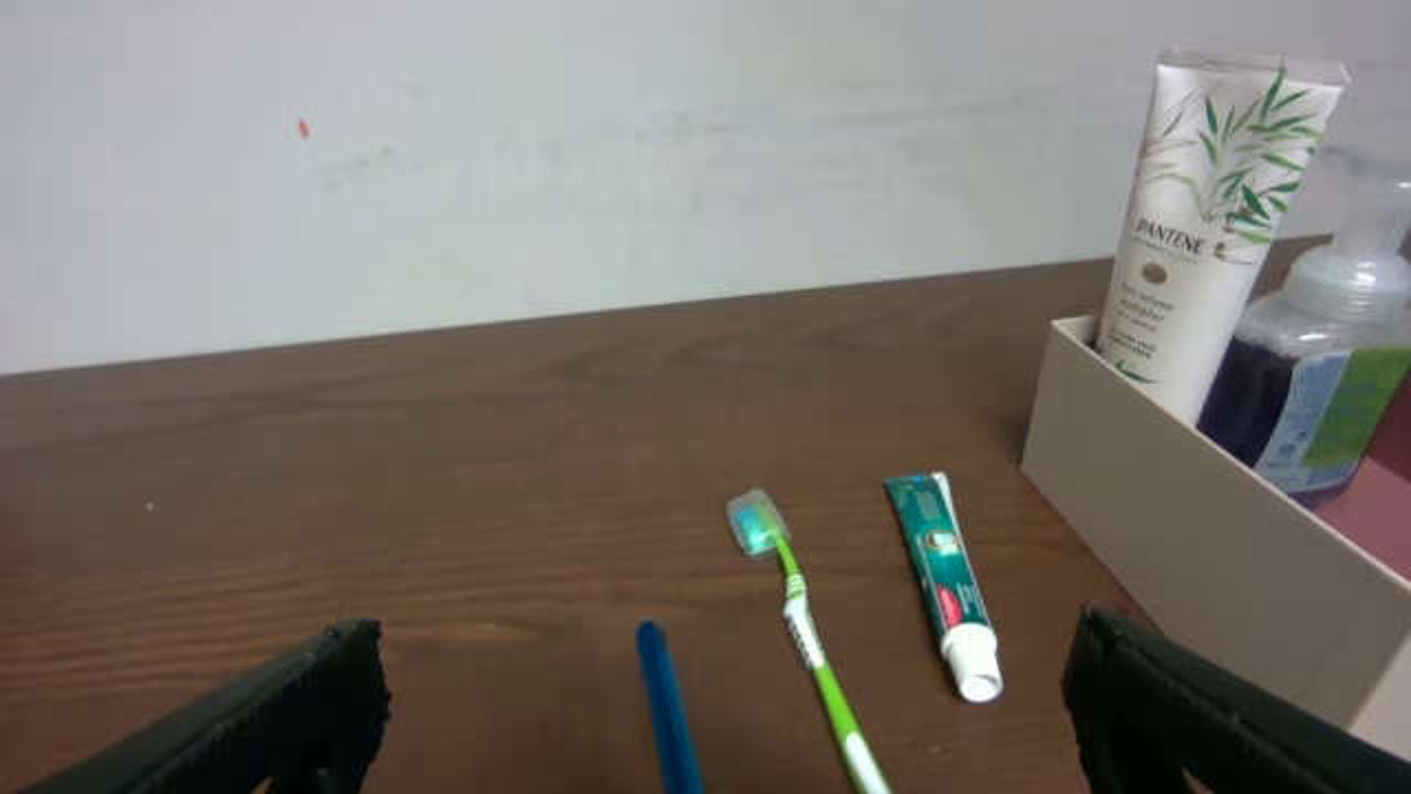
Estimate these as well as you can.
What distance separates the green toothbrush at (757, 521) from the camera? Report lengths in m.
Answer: About 0.363 m.
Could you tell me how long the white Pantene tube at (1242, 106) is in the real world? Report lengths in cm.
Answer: It comes to about 12.9 cm.
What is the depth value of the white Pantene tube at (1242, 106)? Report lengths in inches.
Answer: Roughly 10.2 in.
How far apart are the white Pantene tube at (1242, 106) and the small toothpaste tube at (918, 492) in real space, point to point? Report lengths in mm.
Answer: Estimated: 208 mm.
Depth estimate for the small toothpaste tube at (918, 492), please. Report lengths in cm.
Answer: That's 36.7 cm.
